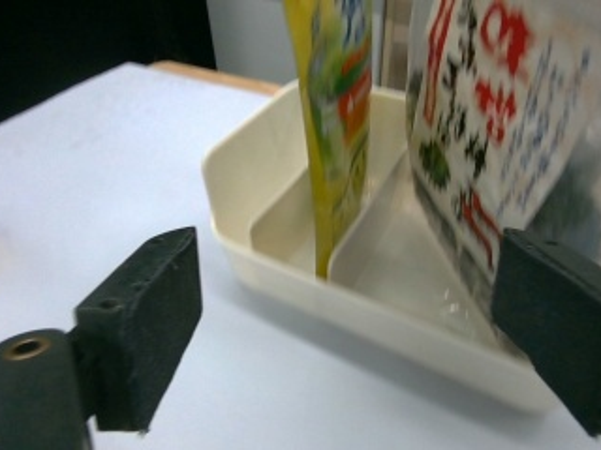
the cream tray at (x=233, y=169) vs the upright yellow pouch at (x=337, y=104) nearer - The upright yellow pouch.
depth reading for the point at (x=280, y=364) - 24 centimeters.
depth reading for the point at (x=575, y=330) - 7 centimeters.
the cream tray at (x=233, y=169) ↔ the point at (x=2, y=319) distance - 18 centimeters.
the point at (x=307, y=349) camera depth - 25 centimeters.
